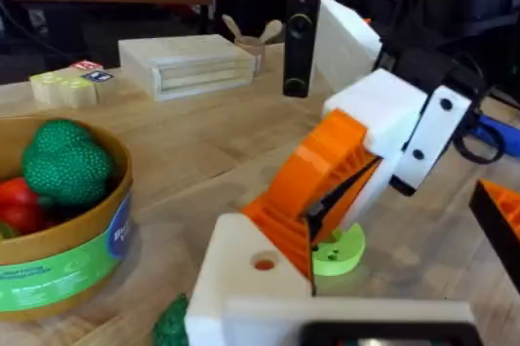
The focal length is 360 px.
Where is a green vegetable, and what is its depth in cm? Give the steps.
Location: (65, 161)
Endpoints: (52, 199), (86, 130)
Size in pixels = √((86 - 52)² + (199 - 130)²) = 77 px
Physical size ≈ 5.8 cm
Depth = focal length × physical size / size in pixels = 360 × 5.8 / 77 = 27.1 cm
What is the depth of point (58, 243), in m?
0.217
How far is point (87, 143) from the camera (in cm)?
27.5
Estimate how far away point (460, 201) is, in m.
0.506
